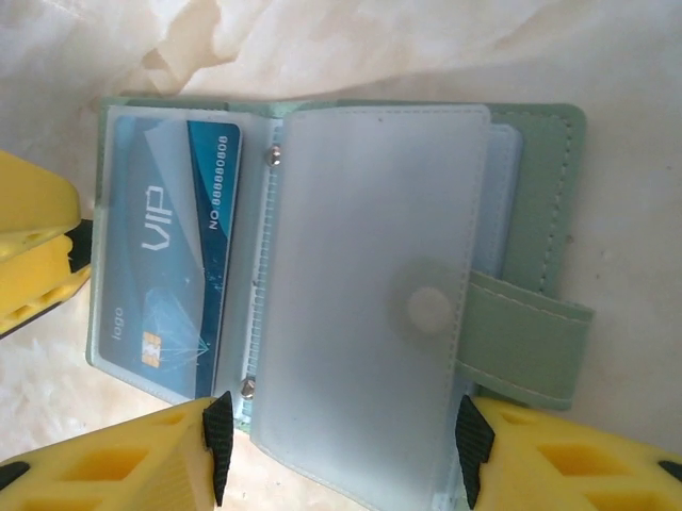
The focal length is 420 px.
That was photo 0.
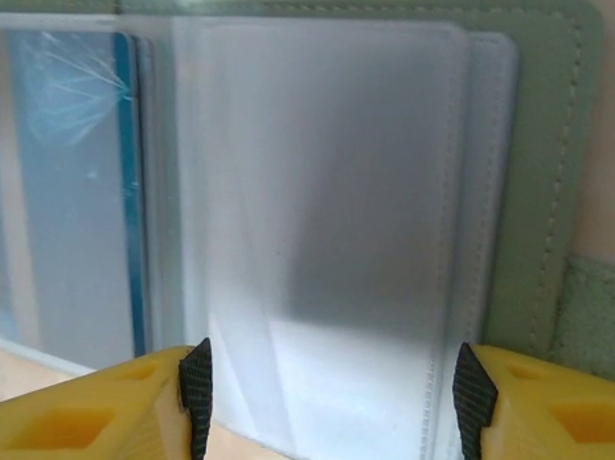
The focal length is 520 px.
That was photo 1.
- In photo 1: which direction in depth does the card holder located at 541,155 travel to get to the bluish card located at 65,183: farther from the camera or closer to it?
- Farther
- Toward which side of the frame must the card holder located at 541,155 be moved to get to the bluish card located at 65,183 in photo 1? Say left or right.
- Left
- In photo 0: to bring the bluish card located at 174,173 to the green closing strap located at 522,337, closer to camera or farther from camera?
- Closer
